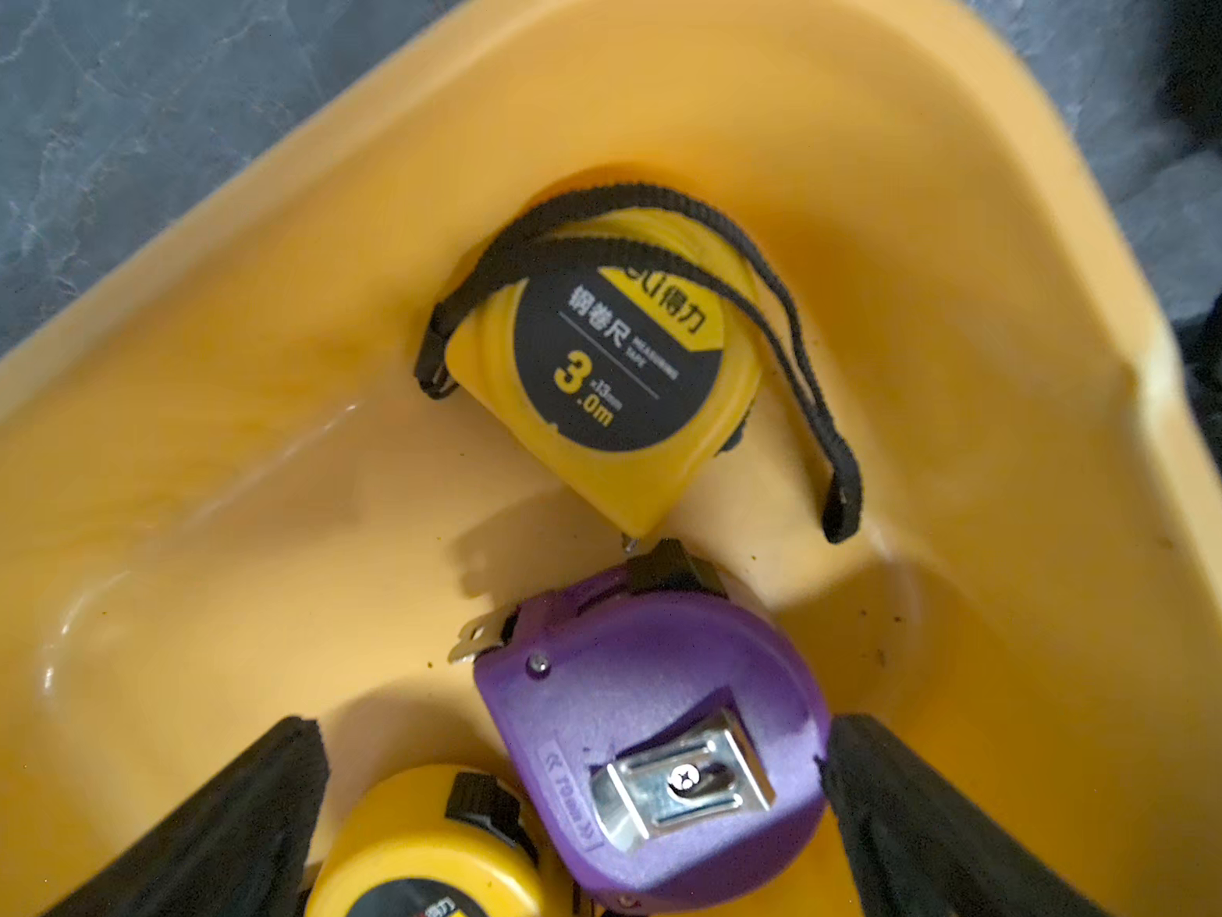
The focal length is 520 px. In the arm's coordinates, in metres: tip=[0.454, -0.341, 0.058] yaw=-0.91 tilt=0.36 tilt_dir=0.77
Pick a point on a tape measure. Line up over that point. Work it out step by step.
Tape measure: pixel (596, 329)
Where the gripper would land: (564, 724)
Offset right in the image ≈ 0.006 m
Offset up in the image ≈ 0.071 m
Image right, in the arm's axes = (cos(yaw), sin(yaw)) = (cos(-0.91), sin(-0.91)) = (0.614, -0.790)
Image up, in the arm's axes = (-sin(yaw), cos(yaw)) = (0.790, 0.614)
Move = offset right * image right + offset up * image up = 0.006 * (0.614, -0.790) + 0.071 * (0.790, 0.614) = (0.060, 0.039) m
New position = tip + move = (0.454, -0.341) + (0.060, 0.039) = (0.514, -0.302) m
Distance to move = sqrt(0.060^2 + 0.039^2) = 0.072 m
Lined up already (within 0.02 m)? 0.072 >= 0.02, so no
